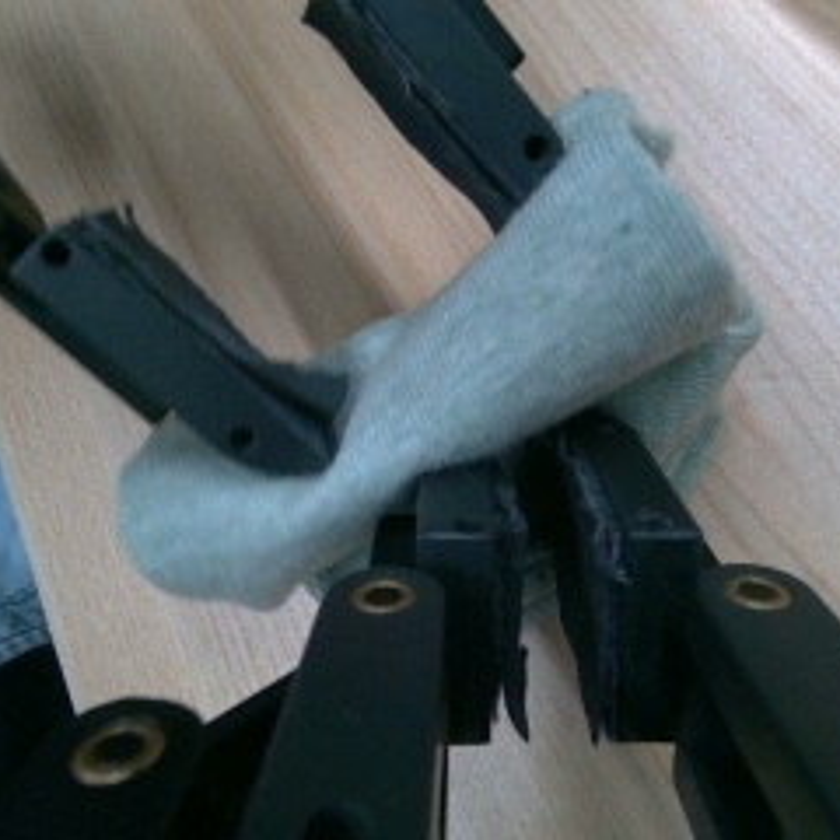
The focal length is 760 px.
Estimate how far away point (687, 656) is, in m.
0.07
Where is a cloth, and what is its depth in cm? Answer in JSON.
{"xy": [596, 313], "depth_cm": 6.7}
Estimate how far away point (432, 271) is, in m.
0.14
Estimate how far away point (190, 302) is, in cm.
8.4
